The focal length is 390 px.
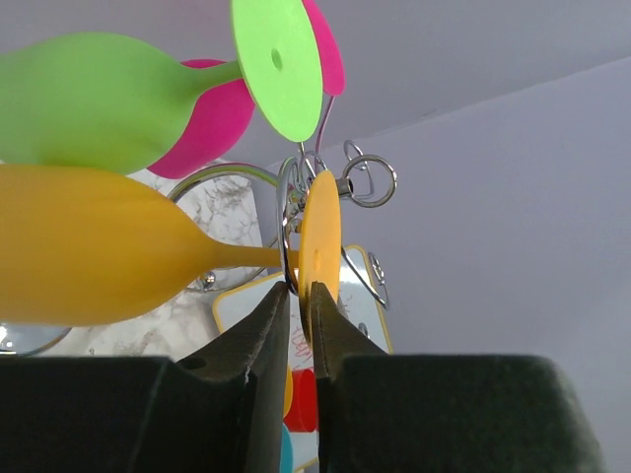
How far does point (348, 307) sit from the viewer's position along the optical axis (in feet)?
2.279

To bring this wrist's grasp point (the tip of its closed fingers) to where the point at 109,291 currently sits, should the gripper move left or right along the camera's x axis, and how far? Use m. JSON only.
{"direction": "left", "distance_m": 0.068}

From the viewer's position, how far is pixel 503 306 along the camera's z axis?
0.744 metres

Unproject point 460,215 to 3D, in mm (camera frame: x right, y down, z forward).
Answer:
(285, -52, 772)

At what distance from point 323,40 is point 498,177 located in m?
0.588

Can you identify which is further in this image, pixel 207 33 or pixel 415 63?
pixel 415 63

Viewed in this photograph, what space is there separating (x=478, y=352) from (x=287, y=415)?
44.0cm

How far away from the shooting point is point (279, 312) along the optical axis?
11.1cm

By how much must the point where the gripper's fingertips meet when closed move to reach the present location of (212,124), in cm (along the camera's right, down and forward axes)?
(-7.5, -10.9, 14.9)

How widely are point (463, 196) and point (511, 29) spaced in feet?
1.066

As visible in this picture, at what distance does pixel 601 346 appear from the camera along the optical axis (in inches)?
27.13

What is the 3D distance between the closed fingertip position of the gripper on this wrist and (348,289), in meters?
0.550

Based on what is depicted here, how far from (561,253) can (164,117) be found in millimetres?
752

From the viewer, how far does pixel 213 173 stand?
0.283 m

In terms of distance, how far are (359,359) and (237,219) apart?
2.554 ft

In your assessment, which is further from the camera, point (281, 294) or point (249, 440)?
point (281, 294)

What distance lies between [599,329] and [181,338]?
0.720 metres

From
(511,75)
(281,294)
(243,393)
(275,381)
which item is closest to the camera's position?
(243,393)

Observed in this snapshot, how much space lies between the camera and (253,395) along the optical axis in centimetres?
7.0

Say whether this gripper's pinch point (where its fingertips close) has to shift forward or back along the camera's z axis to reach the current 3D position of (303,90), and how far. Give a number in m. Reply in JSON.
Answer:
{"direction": "forward", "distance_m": 0.027}

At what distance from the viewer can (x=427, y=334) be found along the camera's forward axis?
31.14 inches

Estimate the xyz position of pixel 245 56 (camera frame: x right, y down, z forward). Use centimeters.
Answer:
(-2.6, -6.6, 13.8)

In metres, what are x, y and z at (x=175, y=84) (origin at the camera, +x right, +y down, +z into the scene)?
(-0.066, -0.072, 0.176)

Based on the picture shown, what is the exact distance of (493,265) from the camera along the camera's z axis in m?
0.751

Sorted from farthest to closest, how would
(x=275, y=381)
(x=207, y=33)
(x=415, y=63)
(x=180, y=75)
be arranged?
(x=415, y=63)
(x=207, y=33)
(x=180, y=75)
(x=275, y=381)

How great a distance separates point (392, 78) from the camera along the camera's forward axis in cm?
59.0

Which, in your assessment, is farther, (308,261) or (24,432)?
(308,261)
